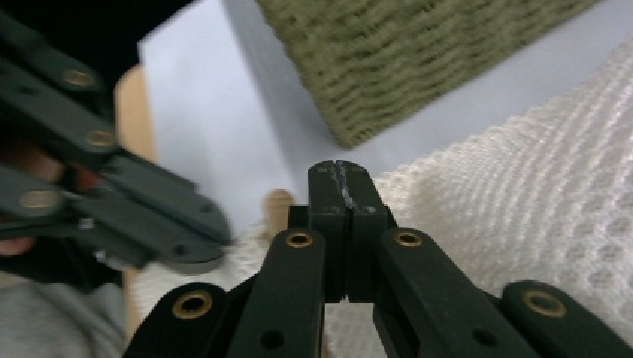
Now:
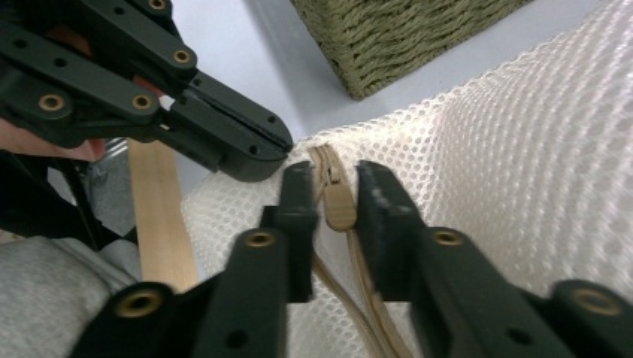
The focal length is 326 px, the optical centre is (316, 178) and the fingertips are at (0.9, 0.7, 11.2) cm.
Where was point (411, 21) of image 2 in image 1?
[397, 73]
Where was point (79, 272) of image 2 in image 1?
[61, 325]
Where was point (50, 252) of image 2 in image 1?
[32, 303]
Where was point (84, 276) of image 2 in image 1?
[65, 329]
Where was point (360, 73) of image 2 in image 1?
[346, 125]
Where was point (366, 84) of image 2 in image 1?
[354, 134]
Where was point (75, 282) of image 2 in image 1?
[55, 337]
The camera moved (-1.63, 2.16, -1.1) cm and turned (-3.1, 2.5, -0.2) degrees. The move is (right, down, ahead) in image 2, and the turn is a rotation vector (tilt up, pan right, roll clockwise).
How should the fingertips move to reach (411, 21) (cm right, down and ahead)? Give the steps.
Same point in image 1: (397, 73)
Lens distortion: small
Without the rotation = (397, 73) rotated by (3.1, -2.5, 0.2) degrees = (384, 55)
Disparity in y = 55 - 21 = 34 px
Pixels from centre = 55 - 178 = -123 px
Depth = (focal length * move down - pixels from centre * move ahead) / disparity = (326 * 2.16 - (-123) * (-1.1)) / 34 = (704.16 - 135.3) / 34 = 568.86 / 34 = 16.7 cm
Right of the camera = (x - centre x) * depth / focal length = (411 - 316) * 16.7 / 326 = 4.9 cm
Down from the camera = (y - centre y) * depth / focal length = (21 - 178) * 16.7 / 326 = -8.0 cm
Offset = (right, down, depth) - fingertips = (4.9, -8.0, 16.7) - (0.9, 0.7, 11.2) = (4.0, -8.7, 5.5) cm
Would the fingertips close on that exact spot? no
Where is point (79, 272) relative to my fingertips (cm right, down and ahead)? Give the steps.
Same point in image 1: (61, 325)
Lens distortion: small
Without the rotation = (61, 325) rotated by (3.1, -2.5, 0.2) degrees = (43, 308)
Disparity in x = 43 - 79 = -36 px
Pixels from centre = 43 - 316 = -273 px
Depth = (focal length * move right - pixels from centre * move ahead) / disparity = (326 * (-1.63) - (-273) * (-1.1)) / (-36) = (-531.38 - 300.3) / (-36) = -831.68 / (-36) = 23.1 cm
Right of the camera ~ -17.0 cm
Down from the camera ~ 6.7 cm
Offset = (right, down, depth) - fingertips = (-17.0, 6.7, 23.1) - (0.9, 0.7, 11.2) = (-17.9, 6.0, 11.9) cm
Would the fingertips close on that exact spot? no
